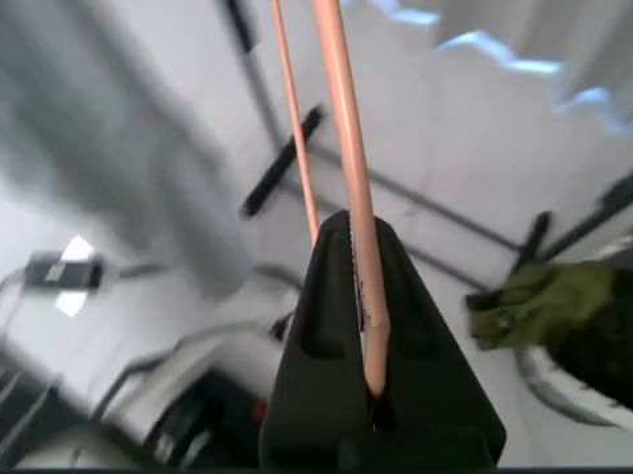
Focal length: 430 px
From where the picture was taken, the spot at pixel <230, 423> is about 83.6 cm away.
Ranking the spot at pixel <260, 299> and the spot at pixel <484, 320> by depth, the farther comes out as the spot at pixel <260, 299>.
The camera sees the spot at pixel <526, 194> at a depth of 117.3 cm.
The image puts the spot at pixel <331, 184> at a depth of 124.6 cm.
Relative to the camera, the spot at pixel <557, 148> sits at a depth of 121.0 cm.
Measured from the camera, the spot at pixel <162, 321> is 115.6 cm away.
